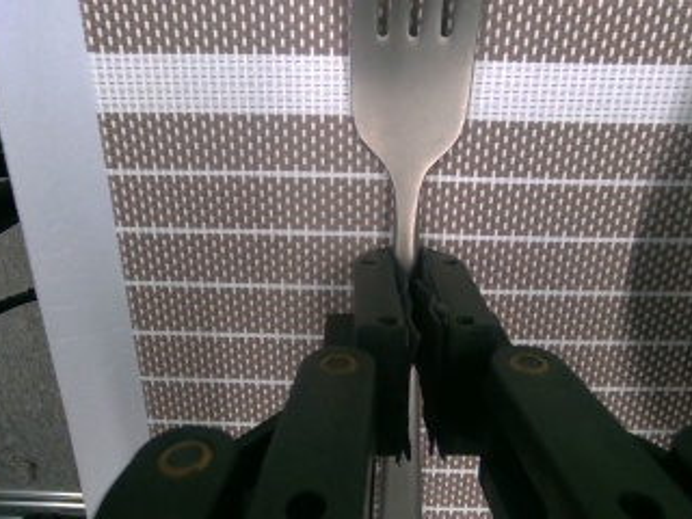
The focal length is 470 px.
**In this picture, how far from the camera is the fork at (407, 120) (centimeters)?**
9.4 centimeters

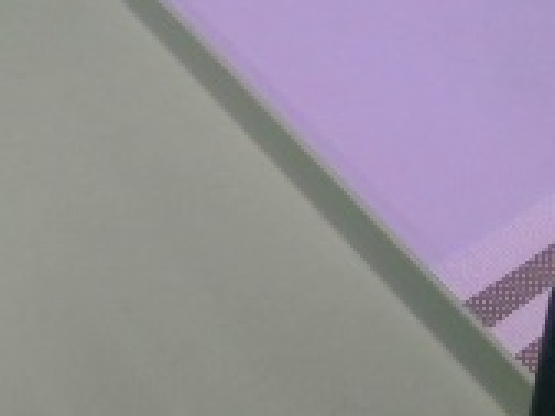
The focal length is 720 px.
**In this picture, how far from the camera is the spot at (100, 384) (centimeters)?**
21.0 centimeters

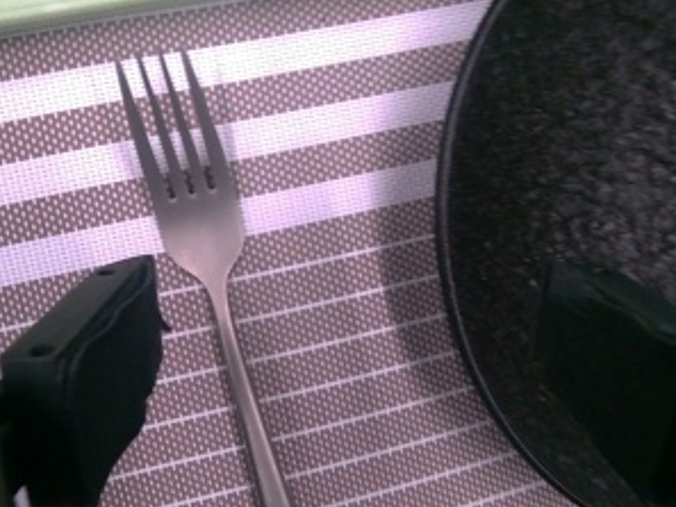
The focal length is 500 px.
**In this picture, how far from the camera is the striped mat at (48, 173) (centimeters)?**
13.6 centimeters

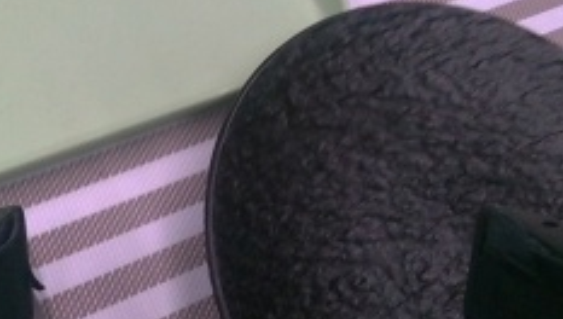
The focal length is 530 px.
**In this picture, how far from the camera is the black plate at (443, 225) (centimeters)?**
21.7 centimeters

